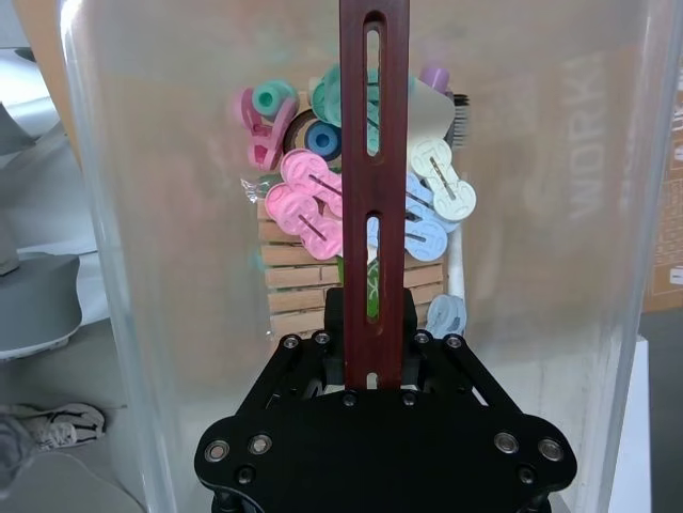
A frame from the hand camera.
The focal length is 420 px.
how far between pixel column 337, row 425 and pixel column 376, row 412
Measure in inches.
0.5 in
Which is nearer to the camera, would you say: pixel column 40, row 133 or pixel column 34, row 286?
pixel column 34, row 286
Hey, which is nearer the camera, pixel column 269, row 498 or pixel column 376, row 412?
pixel column 269, row 498
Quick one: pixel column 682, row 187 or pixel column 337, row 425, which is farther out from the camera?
pixel column 682, row 187
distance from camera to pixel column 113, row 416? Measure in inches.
43.4 in
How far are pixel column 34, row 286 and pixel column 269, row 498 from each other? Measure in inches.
17.6 in
